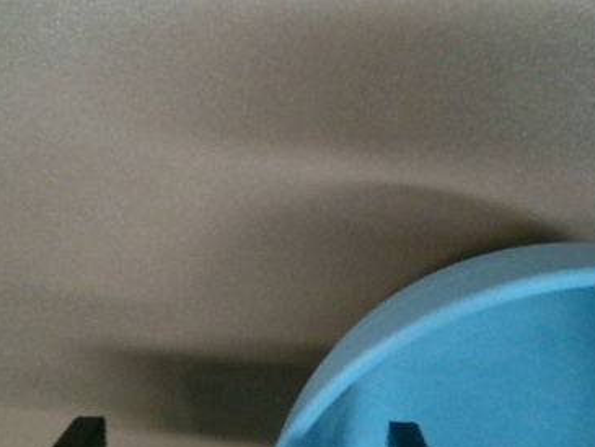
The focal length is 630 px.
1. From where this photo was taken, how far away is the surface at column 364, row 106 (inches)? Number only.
5.9
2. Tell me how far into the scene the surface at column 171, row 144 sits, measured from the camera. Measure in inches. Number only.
6.1
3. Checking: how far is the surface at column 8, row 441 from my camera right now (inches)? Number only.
7.4
